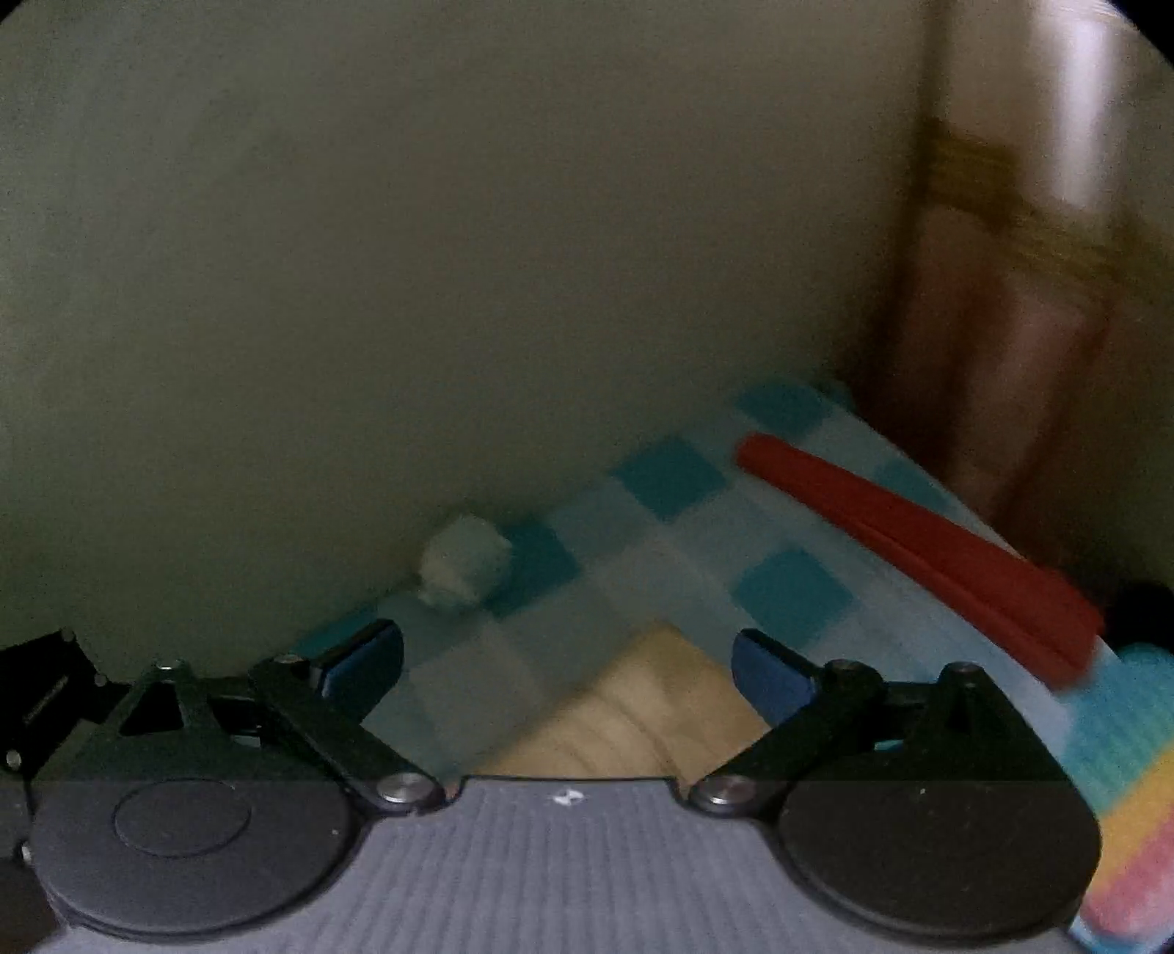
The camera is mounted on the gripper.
The physical width of the small toy comes out to 5.5 cm.
Relative to the camera, the small toy sits at a depth of 26.2 cm.
